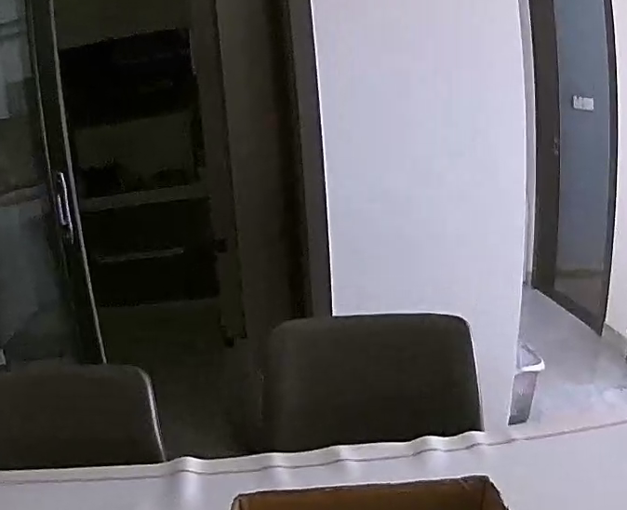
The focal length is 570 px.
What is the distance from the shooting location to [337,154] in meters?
1.56

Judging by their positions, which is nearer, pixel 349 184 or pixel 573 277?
pixel 349 184

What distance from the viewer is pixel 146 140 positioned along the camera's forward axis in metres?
3.43

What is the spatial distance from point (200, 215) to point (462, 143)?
88.19 inches

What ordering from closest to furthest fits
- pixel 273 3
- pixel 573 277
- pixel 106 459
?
1. pixel 106 459
2. pixel 273 3
3. pixel 573 277

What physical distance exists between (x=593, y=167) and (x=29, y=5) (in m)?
3.57

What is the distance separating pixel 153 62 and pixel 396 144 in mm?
2271

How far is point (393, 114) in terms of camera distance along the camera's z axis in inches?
61.45

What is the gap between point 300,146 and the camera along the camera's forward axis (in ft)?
5.15

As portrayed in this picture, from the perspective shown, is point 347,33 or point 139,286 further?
point 139,286

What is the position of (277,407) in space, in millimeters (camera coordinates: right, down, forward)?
(-62, 265, 974)

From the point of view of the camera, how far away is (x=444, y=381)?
3.245 feet

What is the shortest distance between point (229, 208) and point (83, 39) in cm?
206.7

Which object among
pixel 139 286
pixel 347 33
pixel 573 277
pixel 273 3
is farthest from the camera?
pixel 573 277

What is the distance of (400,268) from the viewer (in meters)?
1.67

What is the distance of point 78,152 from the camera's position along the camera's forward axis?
3.39 meters

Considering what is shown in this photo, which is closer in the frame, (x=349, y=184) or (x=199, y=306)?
(x=349, y=184)

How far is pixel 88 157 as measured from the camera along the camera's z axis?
3409mm

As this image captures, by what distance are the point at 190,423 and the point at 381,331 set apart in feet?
4.92

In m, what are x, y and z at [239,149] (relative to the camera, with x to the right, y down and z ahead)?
(-0.223, -0.334, 1.761)

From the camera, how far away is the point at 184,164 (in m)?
3.48

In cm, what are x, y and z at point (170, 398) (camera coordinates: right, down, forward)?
(-64.4, 64.0, 246.2)

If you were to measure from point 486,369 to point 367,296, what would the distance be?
49.2cm
